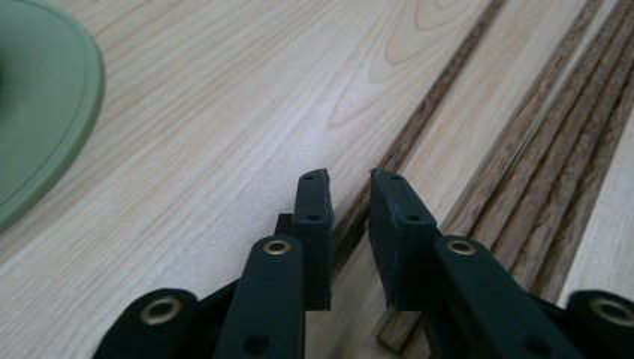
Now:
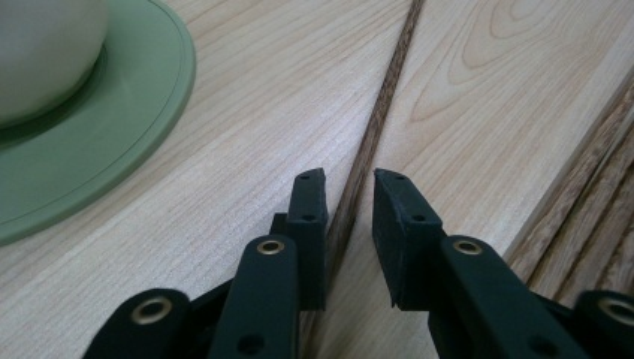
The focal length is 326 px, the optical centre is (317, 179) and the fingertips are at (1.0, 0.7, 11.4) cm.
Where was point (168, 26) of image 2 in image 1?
[70, 39]
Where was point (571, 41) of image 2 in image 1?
[495, 28]
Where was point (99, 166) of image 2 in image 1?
out of view
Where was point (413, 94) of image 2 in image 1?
[333, 97]
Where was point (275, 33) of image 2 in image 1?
[191, 40]
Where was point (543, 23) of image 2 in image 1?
[469, 10]
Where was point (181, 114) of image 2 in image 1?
[87, 138]
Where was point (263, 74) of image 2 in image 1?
[177, 86]
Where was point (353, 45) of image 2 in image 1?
[273, 47]
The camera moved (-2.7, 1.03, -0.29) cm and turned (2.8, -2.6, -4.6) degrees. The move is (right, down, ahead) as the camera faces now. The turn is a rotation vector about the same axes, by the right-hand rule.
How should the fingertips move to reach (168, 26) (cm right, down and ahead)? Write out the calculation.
In image 1: (70, 39)
Lens distortion: small
Corrected for the turn = (70, 39) rotated by (-2.8, 2.6, 4.6) degrees = (108, 44)
Disparity in x = 108 − 168 = -60 px
Pixels from centre = 108 − 317 = -209 px
Depth = (focal length × move right − pixels from centre × move ahead) / disparity = (326 × (-2.7) − (-209) × (-0.29)) / (-60) = (-880.2 − 60.61) / (-60) = -940.81 / (-60) = 15.7 cm
Right of the camera ≈ -7.3 cm
Down from the camera ≈ -7.5 cm
From the fingertips = (right, down, depth) − fingertips = (-7.3, -7.5, 15.7) − (1.0, 0.7, 11.4) = (-8.3, -8.2, 4.3) cm
Between the fingers? no
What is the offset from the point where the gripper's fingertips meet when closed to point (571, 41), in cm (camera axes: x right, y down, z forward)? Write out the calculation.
In image 1: (495, 28)
Lens distortion: small
Corrected for the turn = (495, 28) rotated by (-2.8, 2.6, 4.6) degrees = (522, 58)
Disparity in x = 522 − 571 = -49 px
Pixels from centre = 522 − 317 = 205 px
Depth = (focal length × move right − pixels from centre × move ahead) / disparity = (326 × (-2.7) − 205 × (-0.29)) / (-49) = (-880.2 − (-59.45)) / (-49) = -820.75 / (-49) = 16.8 cm
Right of the camera ≈ 13.3 cm
Down from the camera ≈ -7.2 cm
From the fingertips = (right, down, depth) − fingertips = (13.3, -7.2, 16.8) − (1.0, 0.7, 11.4) = (12.3, -7.9, 5.4) cm
Between the fingers? no
